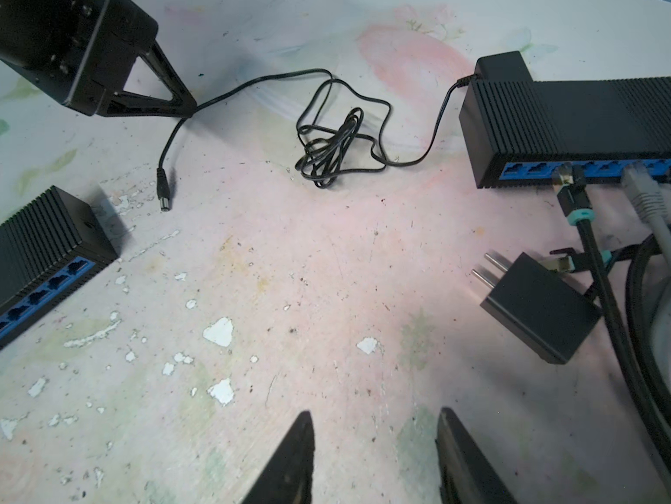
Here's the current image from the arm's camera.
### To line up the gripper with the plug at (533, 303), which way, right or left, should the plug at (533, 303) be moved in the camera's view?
Left.

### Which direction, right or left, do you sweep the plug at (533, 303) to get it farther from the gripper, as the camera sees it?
Right.

